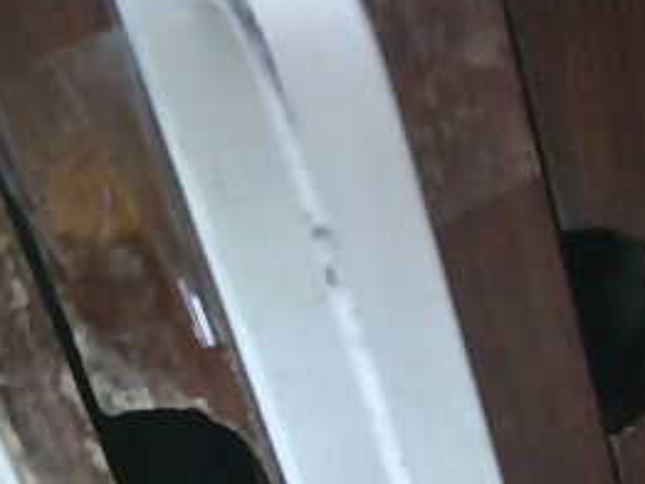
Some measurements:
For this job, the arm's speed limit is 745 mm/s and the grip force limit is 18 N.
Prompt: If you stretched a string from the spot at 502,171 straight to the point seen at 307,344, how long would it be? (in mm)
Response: roughly 44 mm

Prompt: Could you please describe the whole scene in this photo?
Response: A long, pale, smooth strip runs diagonally through the middle of the view, with a couple of small dark marks on it. Around it are brown, wood-like surfaces, worn and flaking in places on the left, with dark gaps and dark rounded openings. The image is close up and rather blurry.

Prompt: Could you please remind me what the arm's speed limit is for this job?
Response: The arm's speed limit is 745 mm/s.

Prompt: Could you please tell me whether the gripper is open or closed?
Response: I can't tell, because no gripper fingers can be clearly made out in this photo.

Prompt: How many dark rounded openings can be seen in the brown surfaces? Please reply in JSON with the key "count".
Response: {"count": 2}

